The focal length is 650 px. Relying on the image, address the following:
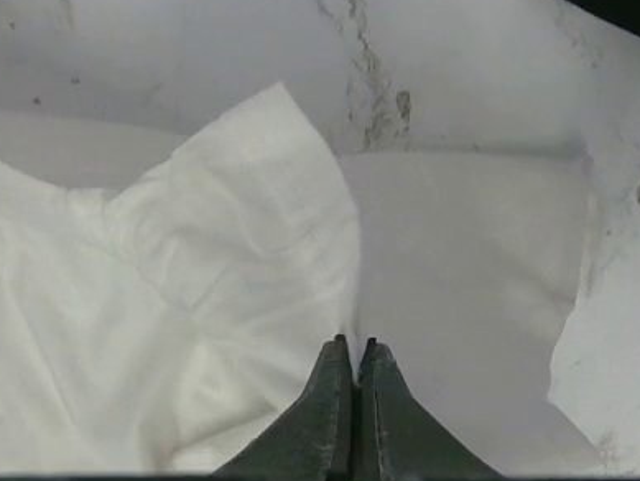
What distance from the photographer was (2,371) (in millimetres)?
370

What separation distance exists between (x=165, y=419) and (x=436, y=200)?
0.19 metres

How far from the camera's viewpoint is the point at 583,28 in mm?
302

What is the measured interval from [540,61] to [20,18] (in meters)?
0.26

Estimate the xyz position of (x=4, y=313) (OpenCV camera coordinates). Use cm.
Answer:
(-17.3, 4.1, 36.4)

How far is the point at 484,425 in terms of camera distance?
0.34 m

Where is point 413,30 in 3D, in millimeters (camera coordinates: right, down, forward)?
(45, -101, 311)

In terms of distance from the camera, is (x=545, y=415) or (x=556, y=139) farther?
(x=545, y=415)

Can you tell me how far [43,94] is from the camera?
0.34 metres

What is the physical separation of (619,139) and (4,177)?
31.7cm

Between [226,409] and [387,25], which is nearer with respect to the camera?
[387,25]

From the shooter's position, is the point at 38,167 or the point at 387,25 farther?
the point at 38,167

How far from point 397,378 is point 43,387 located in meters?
0.31

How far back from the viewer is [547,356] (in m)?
0.34

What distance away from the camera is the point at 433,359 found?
1.115 ft

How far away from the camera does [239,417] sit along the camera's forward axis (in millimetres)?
352

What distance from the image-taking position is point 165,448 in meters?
0.37

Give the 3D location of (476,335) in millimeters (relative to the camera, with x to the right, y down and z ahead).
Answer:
(84, 51, 337)

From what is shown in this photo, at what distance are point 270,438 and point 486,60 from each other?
263mm

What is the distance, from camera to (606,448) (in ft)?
1.13
